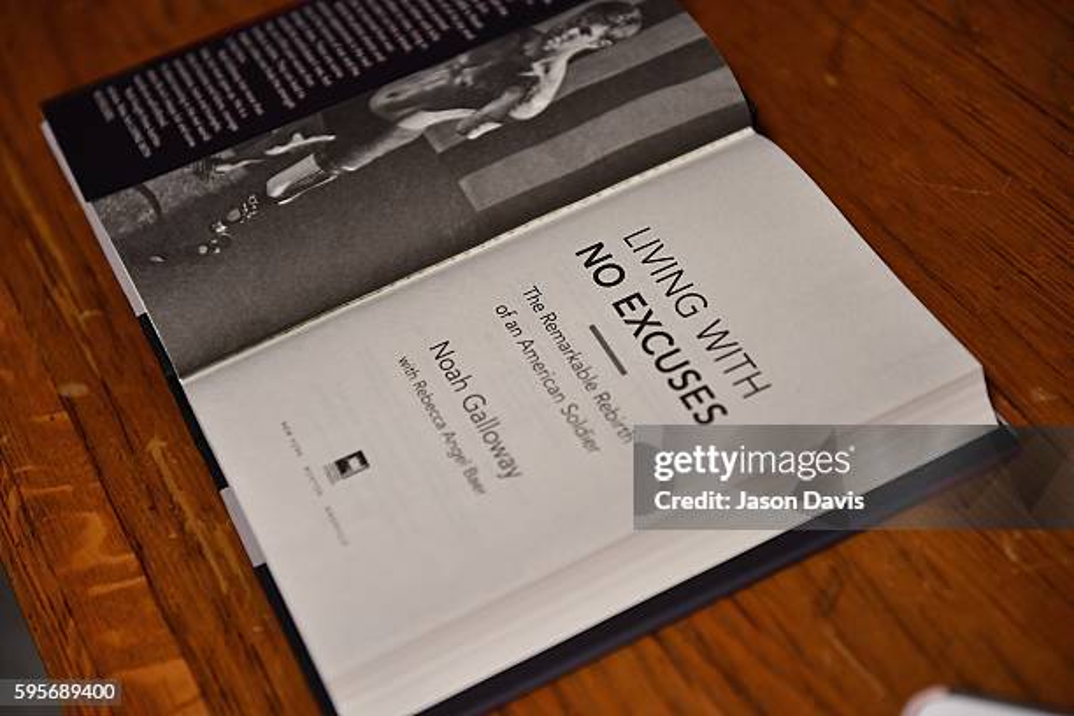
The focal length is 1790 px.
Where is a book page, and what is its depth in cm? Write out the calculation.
Location: (551, 404)
Edge pixels: (257, 537), (874, 257)
Apparent size = √((874 - 257)² + (537 - 257)²) = 678 px
Actual size ≈ 22.0 cm
Distance = focal length × actual size / apparent size = 1790 × 22.0 / 678 = 58.1 cm
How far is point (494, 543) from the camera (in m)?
0.55
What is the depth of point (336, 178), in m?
0.63
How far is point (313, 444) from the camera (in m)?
0.58
